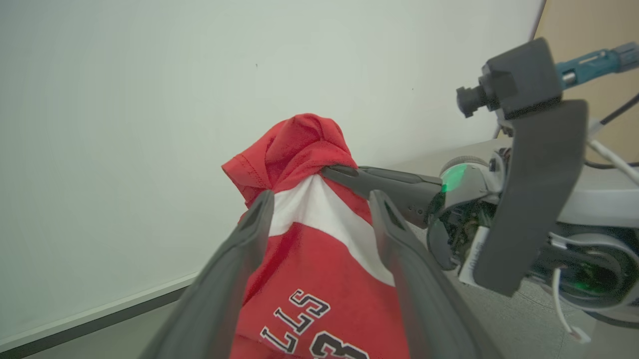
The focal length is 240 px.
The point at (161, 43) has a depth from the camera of 41.6 cm.
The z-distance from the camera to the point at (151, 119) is 45.9 cm.
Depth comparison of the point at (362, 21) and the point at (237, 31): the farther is the point at (362, 21).
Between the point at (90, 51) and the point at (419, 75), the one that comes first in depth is the point at (90, 51).
